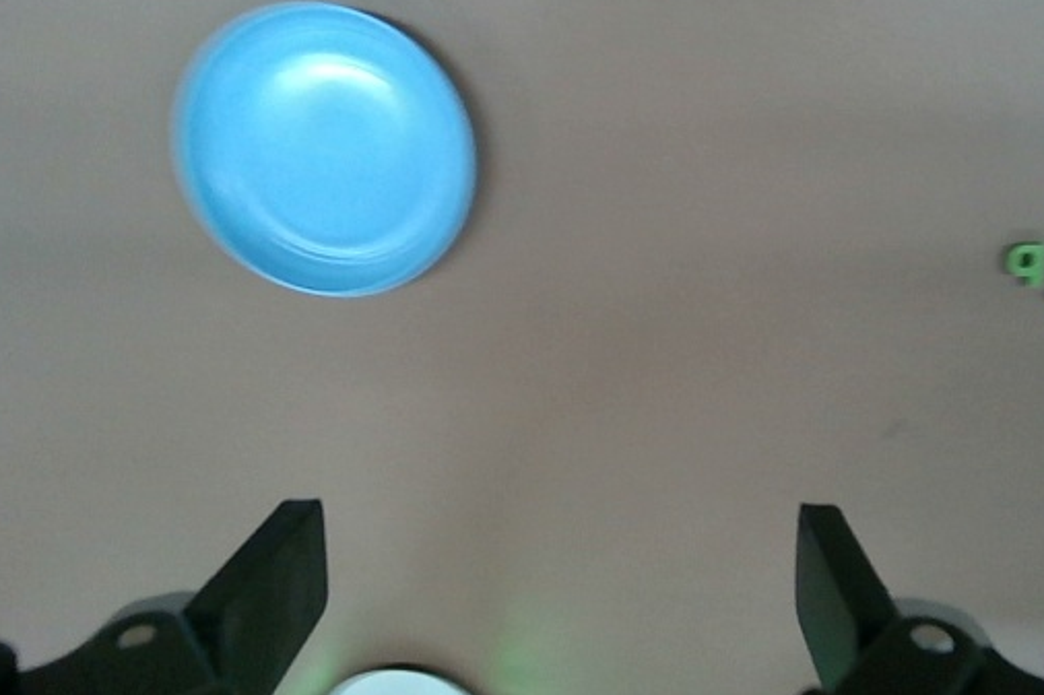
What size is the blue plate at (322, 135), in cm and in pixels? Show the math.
Actual size ≈ 20.5 cm
Edge pixels: (186, 80), (465, 219)
Apparent size = √((465 − 186)² + (219 − 80)²) = 312 px
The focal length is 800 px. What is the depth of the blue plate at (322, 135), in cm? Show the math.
Depth = focal length × actual size / apparent size = 800 × 20.5 / 312 = 52.6 cm
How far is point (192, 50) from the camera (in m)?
0.544
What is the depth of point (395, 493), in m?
0.639
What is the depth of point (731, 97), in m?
0.545
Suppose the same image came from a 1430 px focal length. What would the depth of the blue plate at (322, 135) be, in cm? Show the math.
Depth = focal length × actual size / apparent size = 1430 × 20.5 / 312 = 94.0 cm
